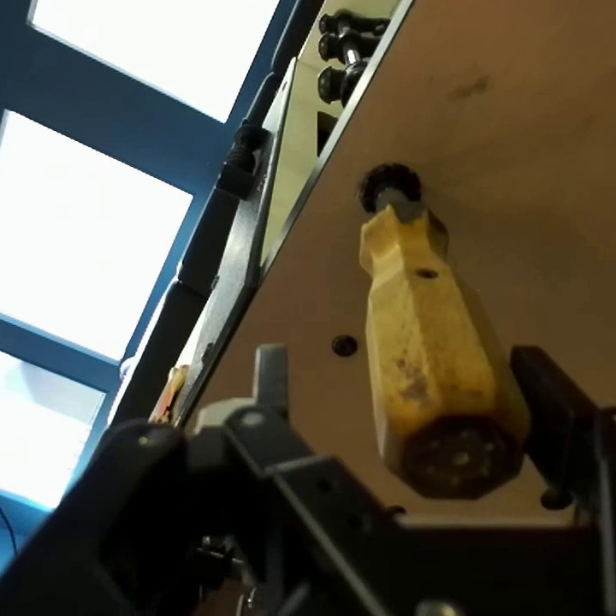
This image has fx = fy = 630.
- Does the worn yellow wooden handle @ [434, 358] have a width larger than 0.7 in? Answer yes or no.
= yes
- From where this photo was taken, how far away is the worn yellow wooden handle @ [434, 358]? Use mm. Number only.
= 150
